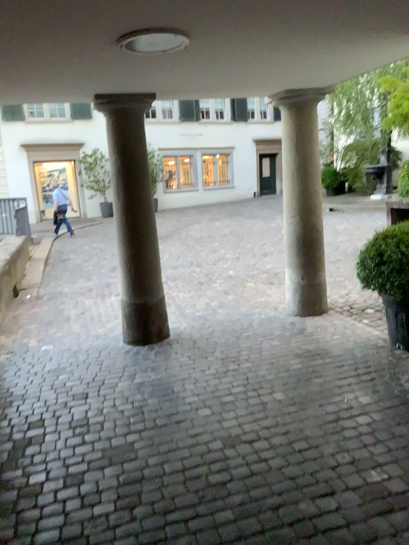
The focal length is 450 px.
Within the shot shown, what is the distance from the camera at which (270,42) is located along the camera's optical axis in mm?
2410

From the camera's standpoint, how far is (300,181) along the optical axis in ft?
14.5

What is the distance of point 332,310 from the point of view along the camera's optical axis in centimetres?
482

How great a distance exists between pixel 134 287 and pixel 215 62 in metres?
2.13

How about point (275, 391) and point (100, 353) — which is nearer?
point (275, 391)

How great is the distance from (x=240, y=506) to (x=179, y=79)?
2556mm

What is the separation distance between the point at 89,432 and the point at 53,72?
7.15ft

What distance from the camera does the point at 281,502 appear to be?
2.02 meters

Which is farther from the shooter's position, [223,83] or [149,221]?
[149,221]

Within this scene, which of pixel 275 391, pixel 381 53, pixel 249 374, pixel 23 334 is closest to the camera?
pixel 381 53

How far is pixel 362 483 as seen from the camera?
212 centimetres

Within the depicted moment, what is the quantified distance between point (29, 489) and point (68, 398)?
1.02m

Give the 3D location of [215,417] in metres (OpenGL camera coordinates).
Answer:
(0.07, -0.94, -2.83)

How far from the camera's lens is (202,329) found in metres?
4.56

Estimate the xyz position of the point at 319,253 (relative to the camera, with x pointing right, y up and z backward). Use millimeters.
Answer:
(1171, 133, -4578)

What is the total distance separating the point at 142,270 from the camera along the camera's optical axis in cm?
410

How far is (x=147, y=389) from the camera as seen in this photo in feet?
10.8

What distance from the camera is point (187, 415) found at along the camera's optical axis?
2883 mm

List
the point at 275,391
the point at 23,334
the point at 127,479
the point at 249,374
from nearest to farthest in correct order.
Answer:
the point at 127,479, the point at 275,391, the point at 249,374, the point at 23,334

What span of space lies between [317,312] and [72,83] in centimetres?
312

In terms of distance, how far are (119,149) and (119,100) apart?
0.42 m

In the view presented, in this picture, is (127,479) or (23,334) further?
(23,334)

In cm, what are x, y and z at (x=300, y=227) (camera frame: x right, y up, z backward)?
(96, 38, -449)
